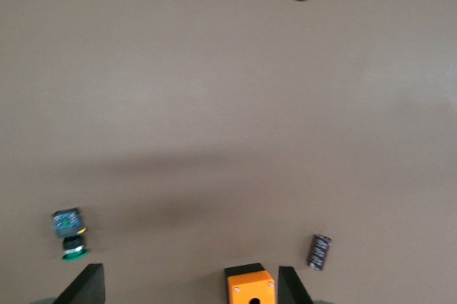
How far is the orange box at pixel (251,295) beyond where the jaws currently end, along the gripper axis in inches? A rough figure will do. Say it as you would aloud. twelve inches
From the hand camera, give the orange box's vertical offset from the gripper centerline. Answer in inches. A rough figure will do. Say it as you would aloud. down: eight inches
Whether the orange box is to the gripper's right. yep
